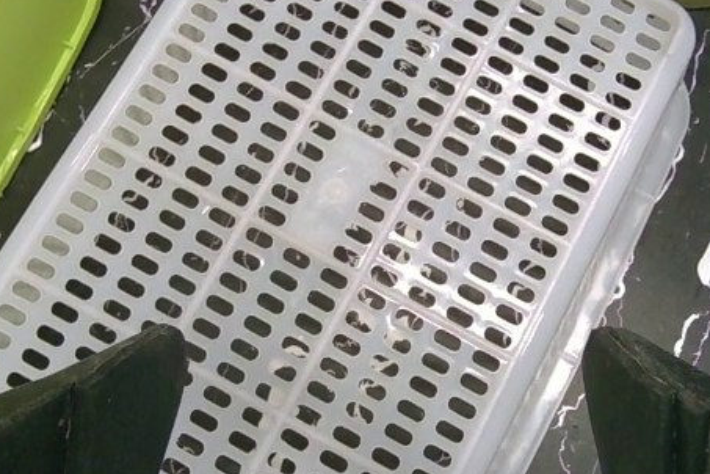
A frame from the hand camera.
Could you tell me how far to the left or right the white basket at (358, 179) is from the fingers, in mm? Roughly 14 mm to the left.
If the gripper moves 160 mm in the direction it points, is it still short of the white basket at (358, 179), or not? Answer yes or no. No
